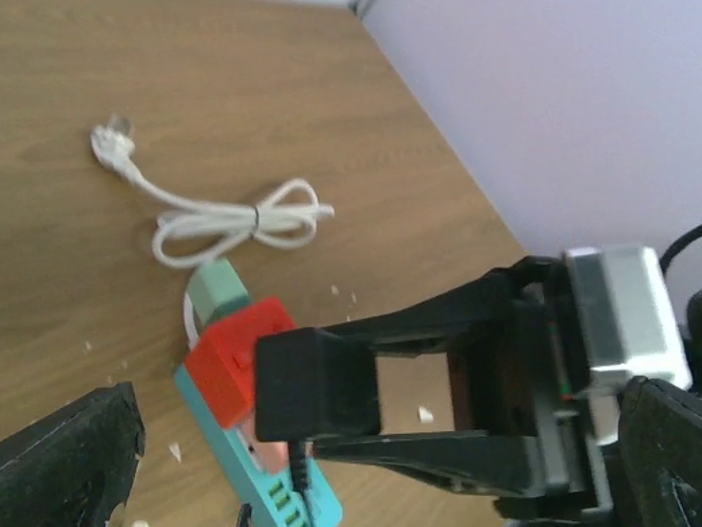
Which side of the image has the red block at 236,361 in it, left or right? Left
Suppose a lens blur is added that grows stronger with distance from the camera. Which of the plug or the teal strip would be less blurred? The plug
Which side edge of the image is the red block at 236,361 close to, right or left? Left
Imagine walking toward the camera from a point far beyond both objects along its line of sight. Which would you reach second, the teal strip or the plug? The plug
